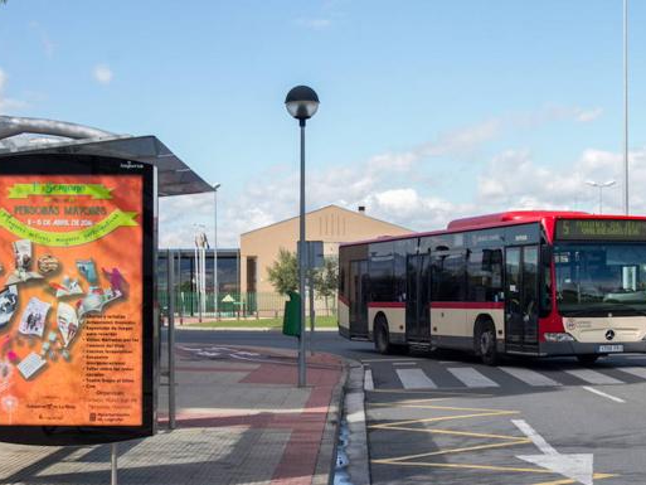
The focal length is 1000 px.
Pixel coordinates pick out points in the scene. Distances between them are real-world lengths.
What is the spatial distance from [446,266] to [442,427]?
418 inches

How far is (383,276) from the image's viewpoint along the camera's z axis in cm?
2564

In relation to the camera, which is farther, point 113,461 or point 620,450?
point 620,450

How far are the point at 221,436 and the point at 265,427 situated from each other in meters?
0.81

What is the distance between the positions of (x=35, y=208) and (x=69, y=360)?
1150 millimetres

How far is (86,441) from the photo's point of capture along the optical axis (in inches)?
294

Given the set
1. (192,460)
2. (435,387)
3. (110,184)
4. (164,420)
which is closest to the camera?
(110,184)

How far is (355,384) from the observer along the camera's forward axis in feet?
57.5

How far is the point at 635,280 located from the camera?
756 inches

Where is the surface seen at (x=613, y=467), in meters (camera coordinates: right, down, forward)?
(2.62, 2.03, 9.03)

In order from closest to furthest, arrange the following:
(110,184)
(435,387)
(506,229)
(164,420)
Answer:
(110,184)
(164,420)
(435,387)
(506,229)

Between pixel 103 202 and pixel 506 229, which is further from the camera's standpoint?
pixel 506 229

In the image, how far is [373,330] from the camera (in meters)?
26.4

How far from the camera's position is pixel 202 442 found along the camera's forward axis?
10.0 meters

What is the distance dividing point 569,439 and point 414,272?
13175mm

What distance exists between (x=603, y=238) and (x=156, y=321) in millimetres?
13265

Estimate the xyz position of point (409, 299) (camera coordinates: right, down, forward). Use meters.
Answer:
(2.10, 1.37, 24.19)

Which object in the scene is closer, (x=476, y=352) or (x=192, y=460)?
(x=192, y=460)

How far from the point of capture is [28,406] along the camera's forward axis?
24.4 feet

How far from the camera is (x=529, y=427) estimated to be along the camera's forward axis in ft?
38.4

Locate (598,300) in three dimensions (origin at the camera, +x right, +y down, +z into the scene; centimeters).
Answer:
(519, 109, 1887)

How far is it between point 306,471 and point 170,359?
2.16m

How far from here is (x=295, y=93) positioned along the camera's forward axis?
15929 millimetres
